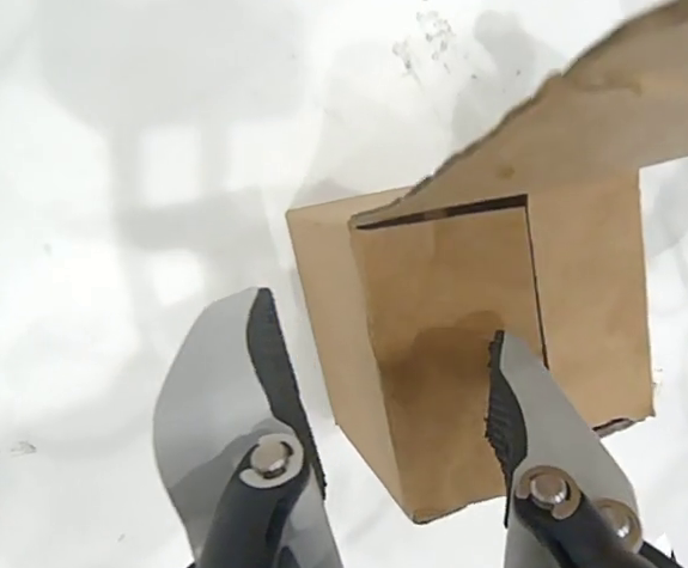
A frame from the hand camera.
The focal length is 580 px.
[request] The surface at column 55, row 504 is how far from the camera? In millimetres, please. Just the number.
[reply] 199
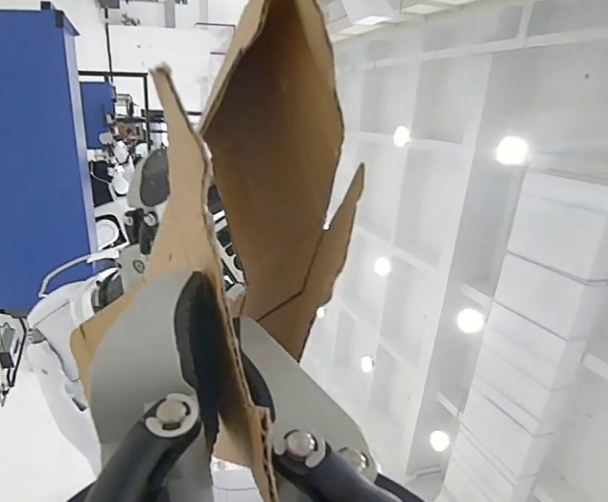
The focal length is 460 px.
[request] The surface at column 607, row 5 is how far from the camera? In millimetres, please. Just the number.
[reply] 4396
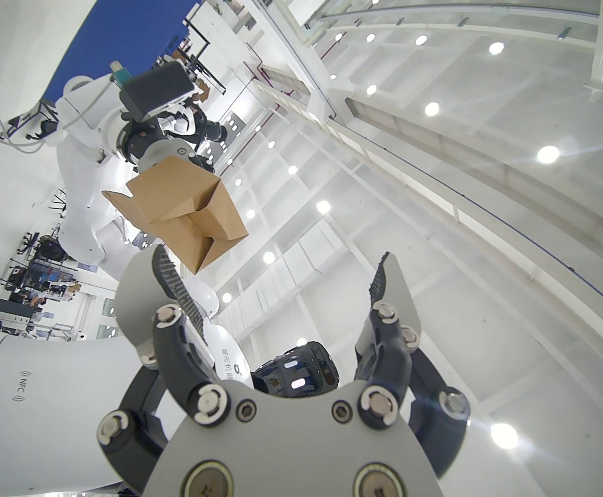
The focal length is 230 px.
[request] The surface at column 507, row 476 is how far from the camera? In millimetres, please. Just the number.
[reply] 1907
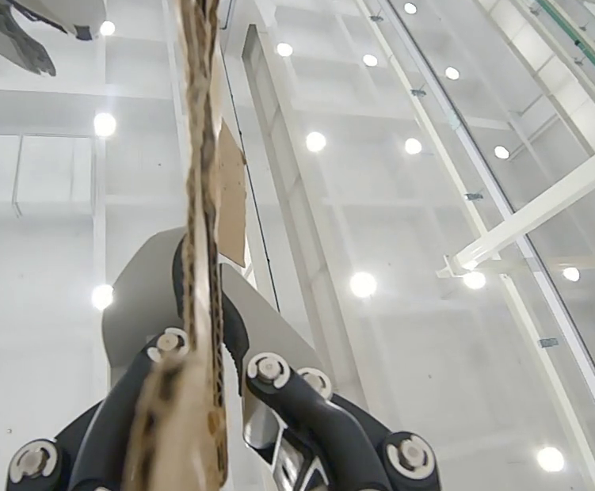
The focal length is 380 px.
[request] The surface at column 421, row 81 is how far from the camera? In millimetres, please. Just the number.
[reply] 5522
